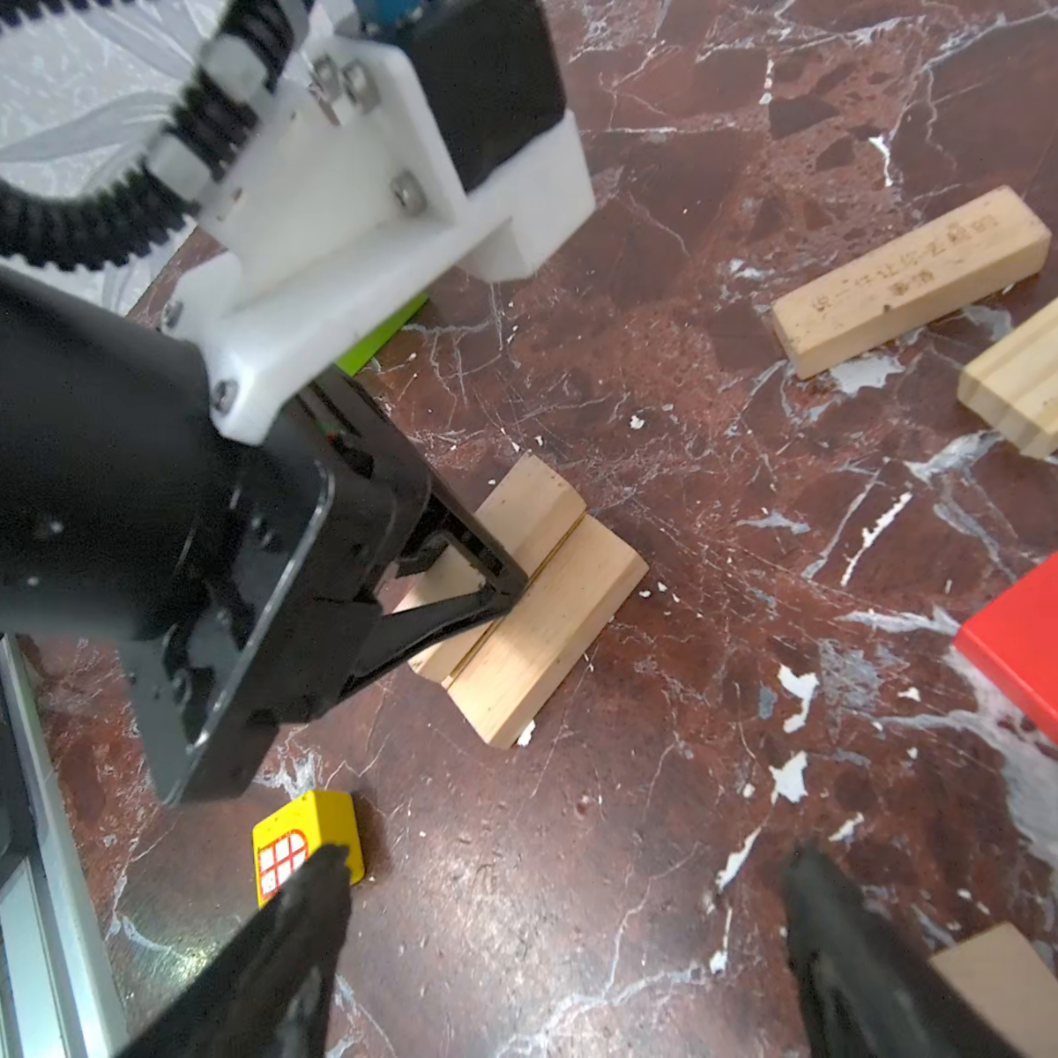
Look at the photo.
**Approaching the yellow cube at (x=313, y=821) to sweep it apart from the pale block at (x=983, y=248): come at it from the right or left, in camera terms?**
right

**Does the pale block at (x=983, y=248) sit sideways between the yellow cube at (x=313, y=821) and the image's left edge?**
no

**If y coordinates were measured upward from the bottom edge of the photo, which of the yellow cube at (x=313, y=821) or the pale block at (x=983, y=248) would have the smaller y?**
the yellow cube

